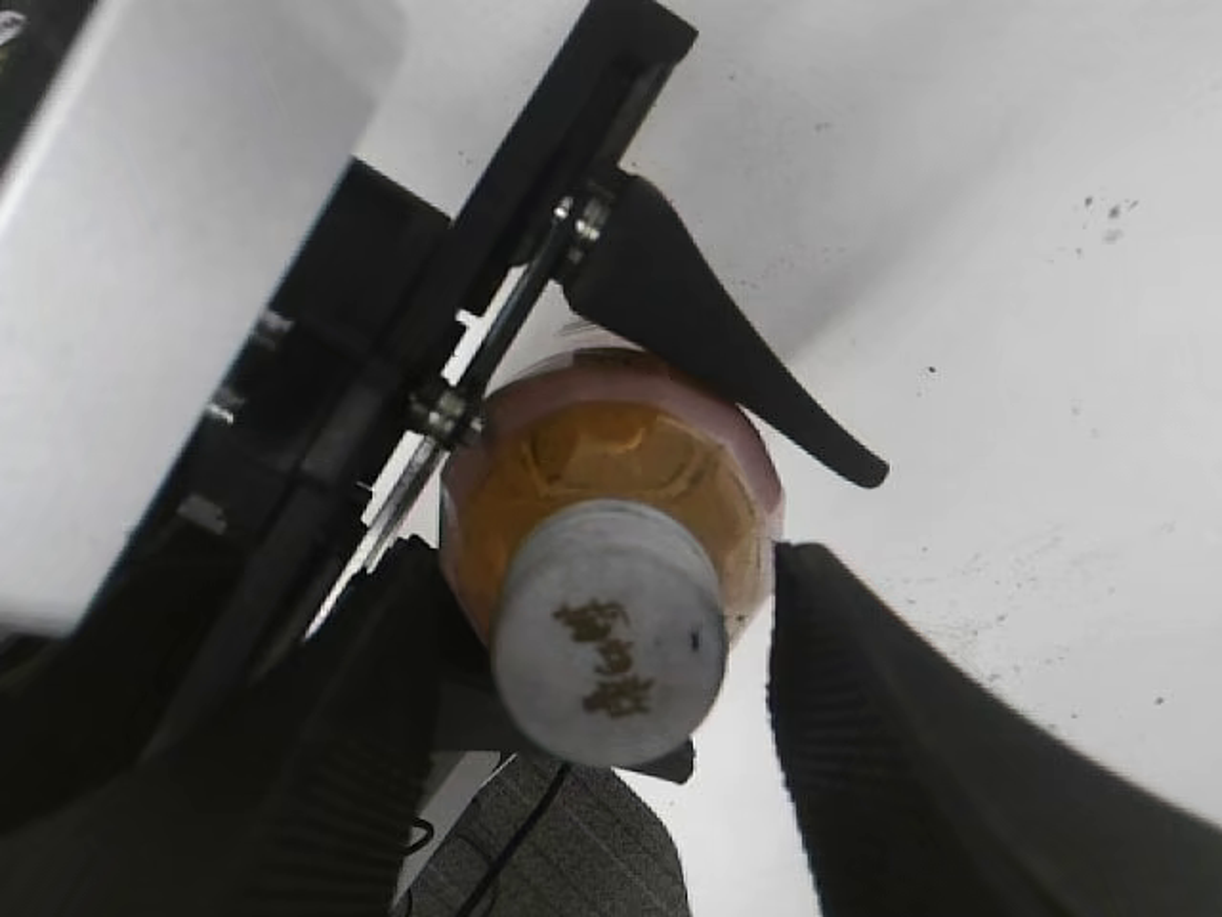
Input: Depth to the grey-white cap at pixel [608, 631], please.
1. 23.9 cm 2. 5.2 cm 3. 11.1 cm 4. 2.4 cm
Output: 3
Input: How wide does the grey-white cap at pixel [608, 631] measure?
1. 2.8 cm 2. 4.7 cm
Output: 1
